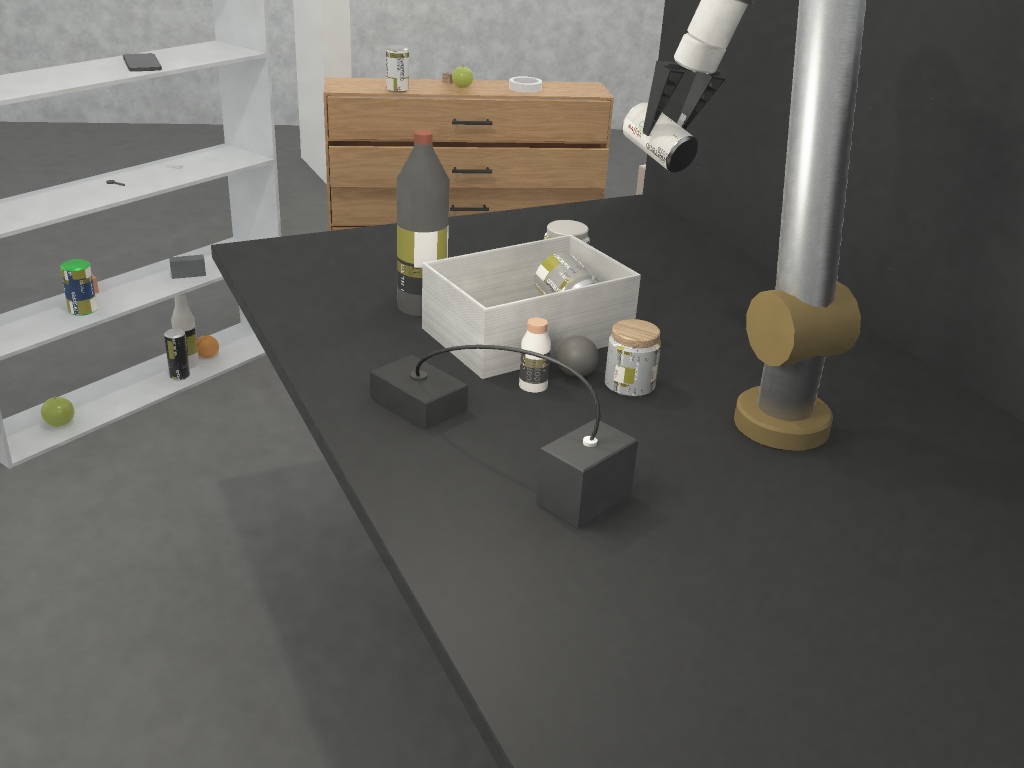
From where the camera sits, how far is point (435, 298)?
169.5 cm

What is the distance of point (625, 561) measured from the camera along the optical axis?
124.5 cm

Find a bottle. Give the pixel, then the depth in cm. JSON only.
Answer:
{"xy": [533, 366], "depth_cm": 156.9}

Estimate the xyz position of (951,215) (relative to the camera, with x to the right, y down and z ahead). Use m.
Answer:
(0.699, -0.268, 1.645)

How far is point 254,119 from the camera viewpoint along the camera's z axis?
8.948 feet

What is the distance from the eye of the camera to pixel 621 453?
51.35 inches

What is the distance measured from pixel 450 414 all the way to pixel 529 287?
42.2 cm

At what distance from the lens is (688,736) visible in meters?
1.01

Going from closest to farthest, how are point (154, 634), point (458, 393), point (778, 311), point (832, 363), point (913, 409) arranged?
point (778, 311)
point (458, 393)
point (913, 409)
point (832, 363)
point (154, 634)

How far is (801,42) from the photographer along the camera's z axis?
1303mm

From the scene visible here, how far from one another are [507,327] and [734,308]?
0.51 metres

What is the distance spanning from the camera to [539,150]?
3056 millimetres

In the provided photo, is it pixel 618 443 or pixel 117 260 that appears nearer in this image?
pixel 618 443

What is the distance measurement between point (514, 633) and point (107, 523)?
143.1 cm

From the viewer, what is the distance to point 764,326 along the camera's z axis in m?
1.44

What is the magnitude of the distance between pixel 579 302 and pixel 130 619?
1.08 m

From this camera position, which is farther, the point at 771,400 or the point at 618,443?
the point at 771,400

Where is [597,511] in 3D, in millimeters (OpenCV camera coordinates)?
(109, 162, 1316)
